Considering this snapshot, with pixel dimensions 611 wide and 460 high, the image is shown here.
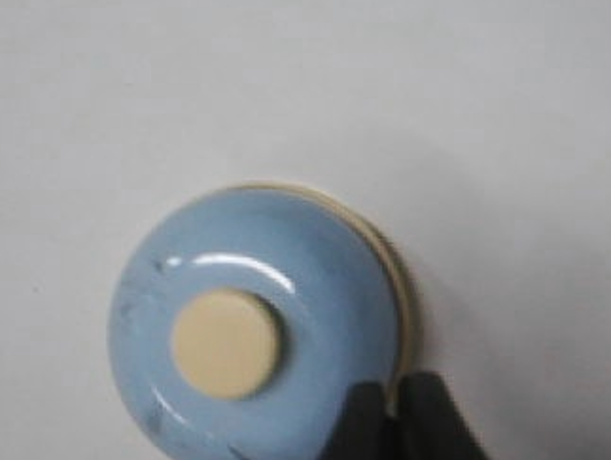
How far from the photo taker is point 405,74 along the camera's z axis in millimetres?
218

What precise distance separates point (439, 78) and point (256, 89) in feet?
0.143

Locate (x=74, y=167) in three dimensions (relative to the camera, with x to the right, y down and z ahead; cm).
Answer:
(-5.4, -1.5, 22.6)

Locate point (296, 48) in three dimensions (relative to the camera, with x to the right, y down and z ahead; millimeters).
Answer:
(-2, -43, 221)

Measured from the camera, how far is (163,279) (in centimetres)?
18.5

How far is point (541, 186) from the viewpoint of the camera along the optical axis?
212 millimetres

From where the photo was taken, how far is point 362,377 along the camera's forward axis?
0.191 metres

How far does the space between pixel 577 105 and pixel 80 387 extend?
133 millimetres

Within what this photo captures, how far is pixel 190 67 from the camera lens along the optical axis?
0.735 ft

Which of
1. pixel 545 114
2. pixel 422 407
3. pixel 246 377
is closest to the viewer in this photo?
pixel 422 407

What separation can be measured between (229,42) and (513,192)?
0.076m

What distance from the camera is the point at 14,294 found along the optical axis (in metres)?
0.225

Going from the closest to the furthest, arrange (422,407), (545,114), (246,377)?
(422,407)
(246,377)
(545,114)

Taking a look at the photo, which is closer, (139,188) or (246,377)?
(246,377)

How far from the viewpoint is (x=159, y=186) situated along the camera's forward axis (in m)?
0.223

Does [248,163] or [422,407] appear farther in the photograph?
[248,163]

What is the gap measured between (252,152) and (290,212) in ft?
0.115

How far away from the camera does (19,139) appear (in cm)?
22.8

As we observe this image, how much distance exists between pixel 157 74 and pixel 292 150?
3.7cm

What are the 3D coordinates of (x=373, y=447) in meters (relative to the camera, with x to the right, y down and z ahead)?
(0.007, 0.022, 0.095)

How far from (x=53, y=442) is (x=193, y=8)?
106 mm

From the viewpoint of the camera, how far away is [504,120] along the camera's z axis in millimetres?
214

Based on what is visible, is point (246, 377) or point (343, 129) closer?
point (246, 377)
